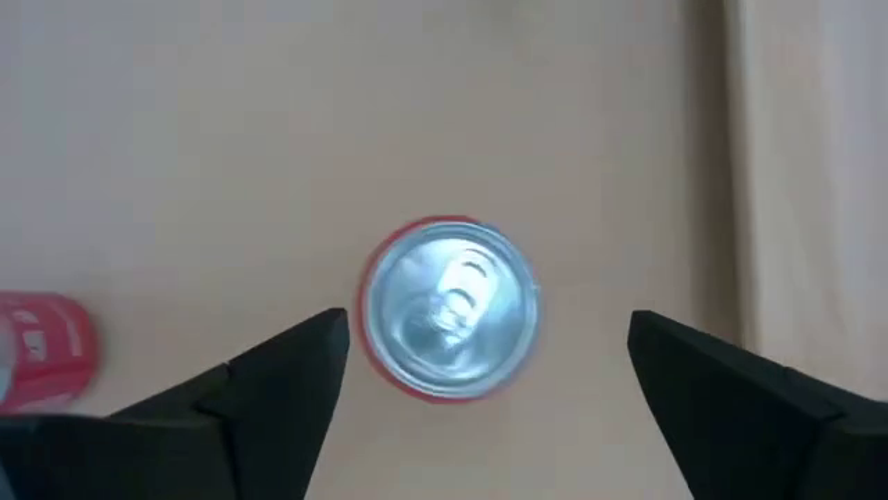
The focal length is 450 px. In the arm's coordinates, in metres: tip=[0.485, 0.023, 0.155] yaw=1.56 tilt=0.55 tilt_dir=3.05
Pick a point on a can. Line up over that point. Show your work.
Can: at (47, 332)
Where the gripper would land: (477, 331)
Gap right in the picture ≈ -0.194 m
Gap up in the picture ≈ 0.000 m
Picture right, in the arm's axes = (cos(yaw), sin(yaw)) = (cos(1.56), sin(1.56)) = (0.011, 1.000)
Picture up, in the arm's axes = (-sin(yaw), cos(yaw)) = (-1.000, 0.011)
Move = gap right × picture right + gap up × picture up = -0.194 × (0.011, 1.000) + 0.000 × (-1.000, 0.011) = (-0.002, -0.194) m
Goal = tip + move = (0.485, 0.023) + (-0.002, -0.194) = (0.483, -0.171) m
Length of the move = √((-0.002)² + (-0.194)²) = 0.194 m
Lined up already (within 0.02 m)? 0.194 ≥ 0.02, so no
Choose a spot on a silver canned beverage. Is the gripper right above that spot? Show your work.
Silver canned beverage: at (448, 292)
Where the gripper would land: (477, 331)
Gap right in the picture ≈ -0.008 m
Gap up in the picture ≈ 0.013 m
Picture right, in the arm's axes = (cos(yaw), sin(yaw)) = (cos(1.56), sin(1.56)) = (0.011, 1.000)
Picture up, in the arm's axes = (-sin(yaw), cos(yaw)) = (-1.000, 0.011)
Move = gap right × picture right + gap up × picture up = -0.008 × (0.011, 1.000) + 0.013 × (-1.000, 0.011) = (-0.013, -0.008) m
Goal = tip + move = (0.485, 0.023) + (-0.013, -0.008) = (0.472, 0.015) m
Length of the move = √((-0.013)² + (-0.008)²) = 0.015 m
Lined up (within 0.02 m)? 0.015 < 0.02, so yes
